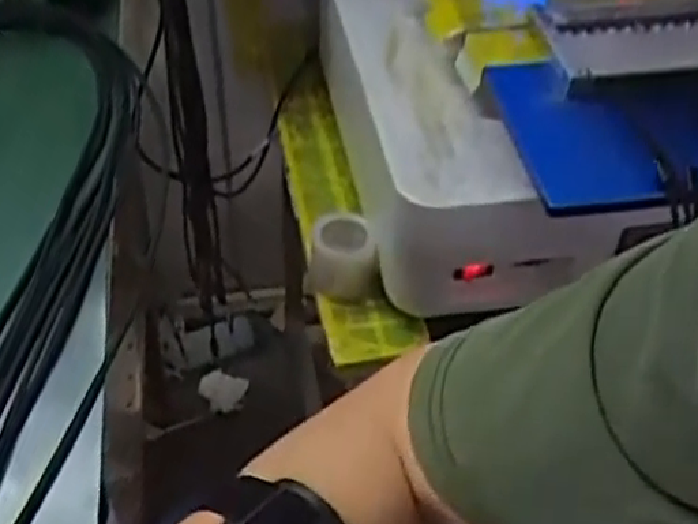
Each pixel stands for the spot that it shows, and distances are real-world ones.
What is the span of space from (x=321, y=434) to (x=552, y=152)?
16.95 inches

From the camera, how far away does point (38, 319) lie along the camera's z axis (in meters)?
0.48

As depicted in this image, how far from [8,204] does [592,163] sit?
1.550ft

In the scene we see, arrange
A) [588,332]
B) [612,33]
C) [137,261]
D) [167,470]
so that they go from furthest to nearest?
1. [167,470]
2. [137,261]
3. [612,33]
4. [588,332]

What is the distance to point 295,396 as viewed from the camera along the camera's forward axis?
133.5cm

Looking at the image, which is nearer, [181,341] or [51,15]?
[51,15]

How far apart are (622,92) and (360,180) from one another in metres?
0.23

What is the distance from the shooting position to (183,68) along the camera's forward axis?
0.87m

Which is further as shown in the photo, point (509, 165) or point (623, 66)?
point (623, 66)

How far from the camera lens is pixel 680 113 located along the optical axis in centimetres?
75.1

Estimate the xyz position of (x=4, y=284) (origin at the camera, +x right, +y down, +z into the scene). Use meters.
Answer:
(-0.193, 0.013, 0.508)

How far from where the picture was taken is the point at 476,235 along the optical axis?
689 mm

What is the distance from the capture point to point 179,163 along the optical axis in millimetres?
960

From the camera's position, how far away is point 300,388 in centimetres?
132.6

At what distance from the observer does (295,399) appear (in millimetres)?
1334

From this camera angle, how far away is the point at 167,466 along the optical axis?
1297 mm

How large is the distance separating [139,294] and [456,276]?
0.52 metres

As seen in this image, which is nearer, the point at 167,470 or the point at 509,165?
the point at 509,165

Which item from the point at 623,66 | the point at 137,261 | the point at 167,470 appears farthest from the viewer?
the point at 167,470

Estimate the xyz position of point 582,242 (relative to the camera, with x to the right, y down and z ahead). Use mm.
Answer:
(176, -15, 686)

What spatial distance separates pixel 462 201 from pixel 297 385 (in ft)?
2.43

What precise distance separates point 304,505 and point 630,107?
1.613ft

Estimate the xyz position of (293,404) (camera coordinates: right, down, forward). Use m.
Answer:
(-0.081, 0.210, 1.340)
